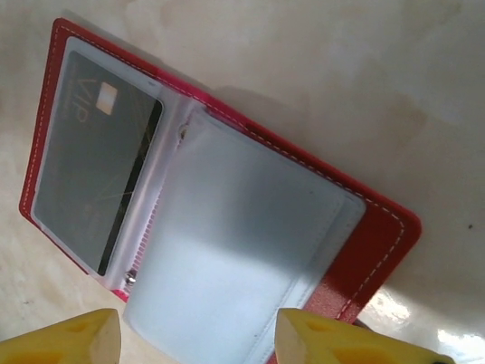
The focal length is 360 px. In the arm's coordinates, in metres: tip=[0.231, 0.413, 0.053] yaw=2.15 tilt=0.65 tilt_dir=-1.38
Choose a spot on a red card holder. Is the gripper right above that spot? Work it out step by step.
Red card holder: at (375, 232)
Going straight down, the gripper lands at: (249, 282)
Gap right in the image ≈ 0.034 m
Gap up in the image ≈ 0.022 m
Image right, in the arm's axes = (cos(yaw), sin(yaw)) = (cos(2.15), sin(2.15)) = (-0.547, 0.837)
Image up, in the arm's axes = (-sin(yaw), cos(yaw)) = (-0.837, -0.547)
Move = gap right * image right + gap up * image up = 0.034 * (-0.547, 0.837) + 0.022 * (-0.837, -0.547) = (-0.037, 0.016) m
Target = tip + move = (0.231, 0.413) + (-0.037, 0.016) = (0.194, 0.429) m
Length of the move = sqrt((-0.037)^2 + 0.016^2) = 0.040 m
Lined up (within 0.02 m)? 0.040 >= 0.02, so no
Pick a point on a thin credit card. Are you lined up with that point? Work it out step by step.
Thin credit card: at (106, 119)
Going straight down, the gripper lands at: (249, 282)
Gap right in the image ≈ -0.066 m
Gap up in the image ≈ 0.051 m
Image right, in the arm's axes = (cos(yaw), sin(yaw)) = (cos(2.15), sin(2.15)) = (-0.547, 0.837)
Image up, in the arm's axes = (-sin(yaw), cos(yaw)) = (-0.837, -0.547)
Move = gap right * image right + gap up * image up = -0.066 * (-0.547, 0.837) + 0.051 * (-0.837, -0.547) = (-0.007, -0.083) m
Target = tip + move = (0.231, 0.413) + (-0.007, -0.083) = (0.224, 0.330) m
Length of the move = sqrt((-0.007)^2 + (-0.083)^2) = 0.083 m
Lined up (within 0.02 m)? 0.083 >= 0.02, so no
